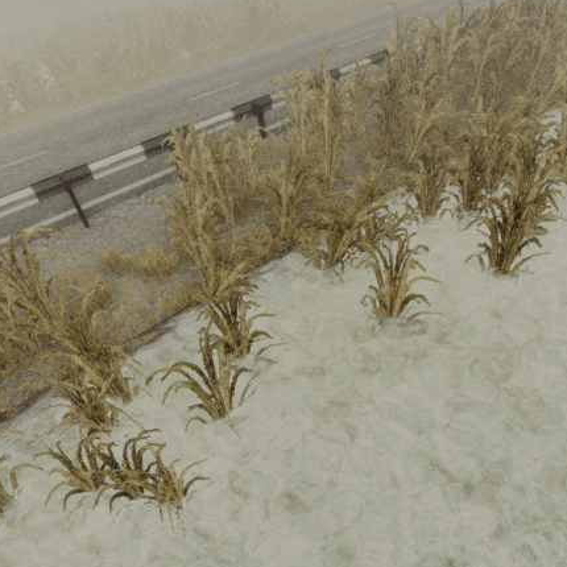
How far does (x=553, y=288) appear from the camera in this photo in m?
5.90

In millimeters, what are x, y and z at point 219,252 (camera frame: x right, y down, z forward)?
(-707, -331, 4628)

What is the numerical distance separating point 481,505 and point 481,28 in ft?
28.3

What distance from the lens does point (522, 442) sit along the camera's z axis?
14.0ft

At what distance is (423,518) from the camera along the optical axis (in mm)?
3795

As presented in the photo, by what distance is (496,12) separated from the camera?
29.3ft

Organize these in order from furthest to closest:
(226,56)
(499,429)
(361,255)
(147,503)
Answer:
(226,56) > (361,255) > (499,429) > (147,503)

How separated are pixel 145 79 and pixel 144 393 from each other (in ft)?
48.3

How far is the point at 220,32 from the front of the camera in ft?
61.6

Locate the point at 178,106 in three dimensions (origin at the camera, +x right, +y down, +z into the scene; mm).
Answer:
(-2889, -4834, 11708)

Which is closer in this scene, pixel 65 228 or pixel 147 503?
pixel 147 503

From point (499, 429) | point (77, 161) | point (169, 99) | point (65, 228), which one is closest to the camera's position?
point (499, 429)

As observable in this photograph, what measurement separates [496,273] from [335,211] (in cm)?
238

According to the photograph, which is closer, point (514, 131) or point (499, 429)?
point (499, 429)

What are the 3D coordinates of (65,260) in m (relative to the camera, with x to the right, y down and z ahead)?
(-3.49, -0.36, 6.66)

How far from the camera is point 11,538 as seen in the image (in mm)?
4076

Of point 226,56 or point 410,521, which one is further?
point 226,56

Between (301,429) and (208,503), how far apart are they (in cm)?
123

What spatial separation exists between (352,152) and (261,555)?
7056 mm

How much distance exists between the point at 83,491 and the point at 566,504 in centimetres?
437

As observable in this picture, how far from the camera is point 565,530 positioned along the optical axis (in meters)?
3.60

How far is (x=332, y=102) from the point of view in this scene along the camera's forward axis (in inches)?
259

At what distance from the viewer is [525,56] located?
402 inches
